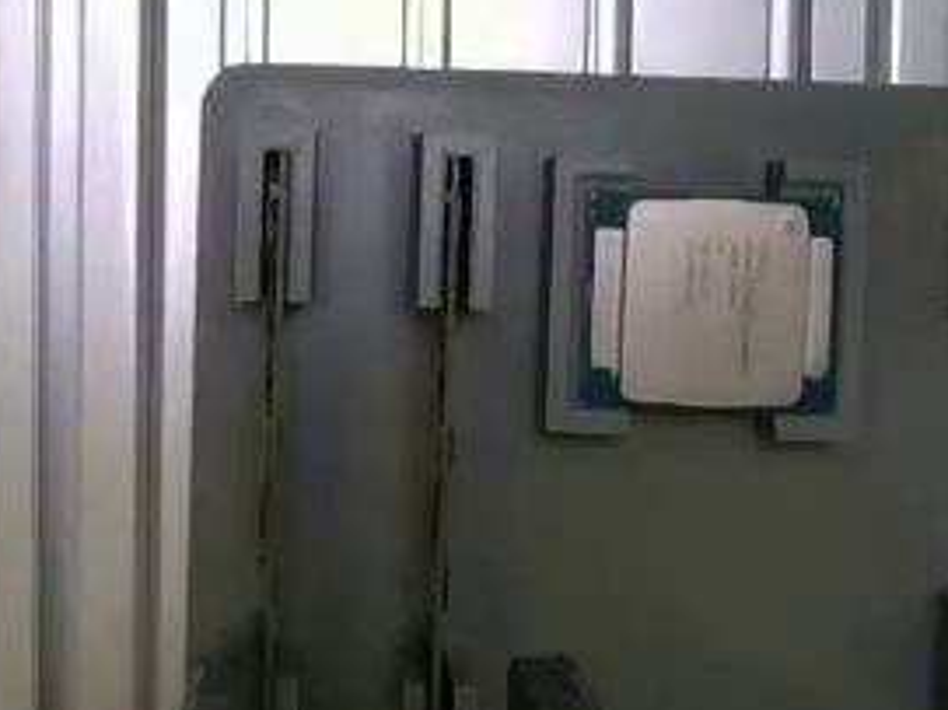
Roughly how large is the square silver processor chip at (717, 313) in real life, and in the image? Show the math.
Actual size ~ 4.2 cm
Opposite edges: (717, 201), (717, 407)
Size in the image = 407 - 201 = 206 px
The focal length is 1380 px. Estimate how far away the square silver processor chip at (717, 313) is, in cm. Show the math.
Depth = focal length * actual size / size in the image = 1380 * 4.2 / 206 = 28.1 cm
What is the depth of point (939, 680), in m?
0.292
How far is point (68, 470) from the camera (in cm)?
30.5
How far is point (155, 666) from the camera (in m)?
0.304
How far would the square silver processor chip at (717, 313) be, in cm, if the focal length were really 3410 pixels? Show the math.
Depth = focal length * actual size / size in the image = 3410 * 4.2 / 206 = 69.5 cm
